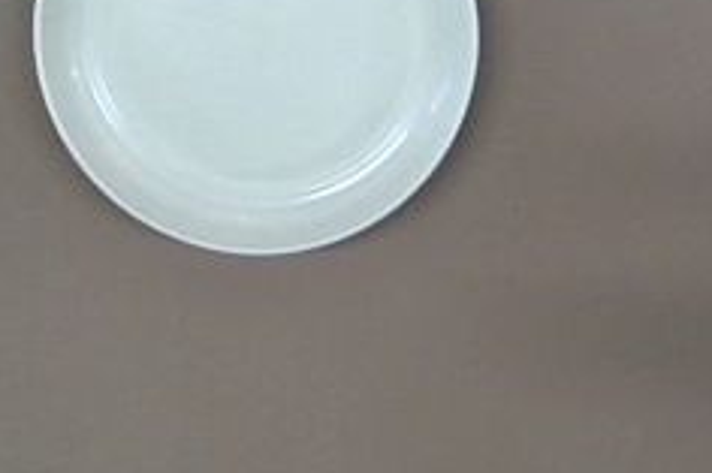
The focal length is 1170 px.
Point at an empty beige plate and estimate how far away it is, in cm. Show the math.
Position in the image: (257, 37)
Opposite edges: (34, 36), (481, 36)
Size in the image = 481 - 34 = 447 px
Real size ≈ 20.0 cm
Distance = focal length · real size / size in the image = 1170 · 20.0 / 447 = 52.3 cm
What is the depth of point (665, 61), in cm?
54.9
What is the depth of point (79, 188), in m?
0.562
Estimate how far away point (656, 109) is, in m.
0.553
